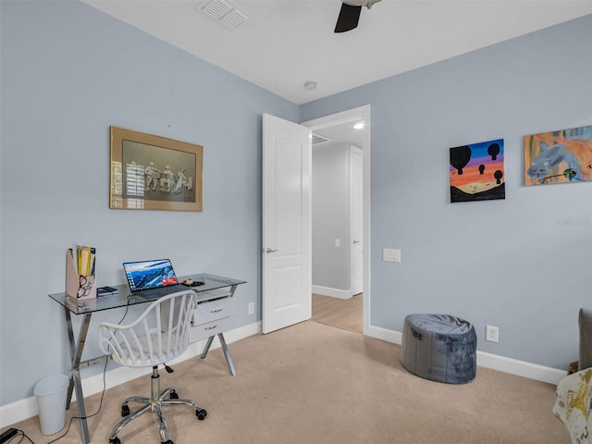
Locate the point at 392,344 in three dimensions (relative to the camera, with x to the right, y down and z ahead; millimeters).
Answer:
(970, 1230, 3119)

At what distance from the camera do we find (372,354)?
2.88m

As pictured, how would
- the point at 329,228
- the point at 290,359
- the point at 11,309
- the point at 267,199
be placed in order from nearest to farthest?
the point at 11,309 → the point at 290,359 → the point at 267,199 → the point at 329,228

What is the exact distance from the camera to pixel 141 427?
1842mm

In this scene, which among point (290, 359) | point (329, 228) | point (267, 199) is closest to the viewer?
point (290, 359)

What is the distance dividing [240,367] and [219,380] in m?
0.24

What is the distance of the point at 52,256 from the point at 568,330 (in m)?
3.66

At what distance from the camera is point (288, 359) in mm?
2777

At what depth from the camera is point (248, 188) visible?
3.34 metres

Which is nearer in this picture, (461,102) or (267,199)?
(461,102)

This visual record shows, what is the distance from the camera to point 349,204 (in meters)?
5.11

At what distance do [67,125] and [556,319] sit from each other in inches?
149

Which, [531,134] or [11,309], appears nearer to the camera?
[11,309]

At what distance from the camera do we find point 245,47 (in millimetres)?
2693

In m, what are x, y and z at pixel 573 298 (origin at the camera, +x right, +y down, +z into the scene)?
(2.04, 0.56, 2.28)

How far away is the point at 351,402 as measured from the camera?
2.11 meters

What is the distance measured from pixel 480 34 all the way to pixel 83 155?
3.15 metres

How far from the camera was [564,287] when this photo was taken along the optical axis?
2.31 metres

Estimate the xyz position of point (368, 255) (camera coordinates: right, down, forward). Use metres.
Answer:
(0.78, 0.36, 3.34)

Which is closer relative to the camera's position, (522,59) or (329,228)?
(522,59)

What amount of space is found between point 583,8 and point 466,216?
1.63 m

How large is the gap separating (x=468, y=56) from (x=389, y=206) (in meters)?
1.48

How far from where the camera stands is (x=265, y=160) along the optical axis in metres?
3.34
